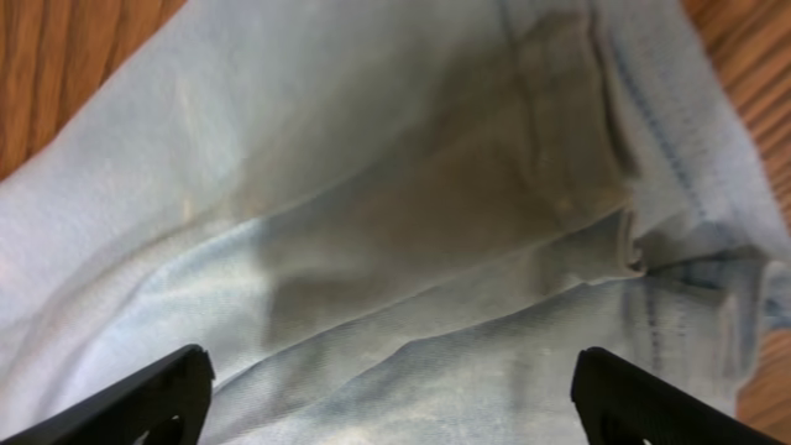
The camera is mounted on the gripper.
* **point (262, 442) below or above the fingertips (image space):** below
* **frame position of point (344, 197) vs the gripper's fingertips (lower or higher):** higher
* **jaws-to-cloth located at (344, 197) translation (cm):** 1.4 to the left; 2.8 up; 3.8 forward
